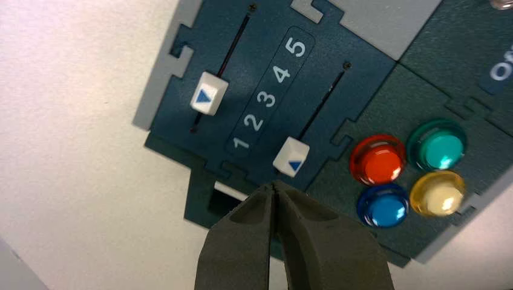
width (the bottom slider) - 1.5 centimeters
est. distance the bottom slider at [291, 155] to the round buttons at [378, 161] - 5.1 centimeters
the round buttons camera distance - 14.9 centimeters
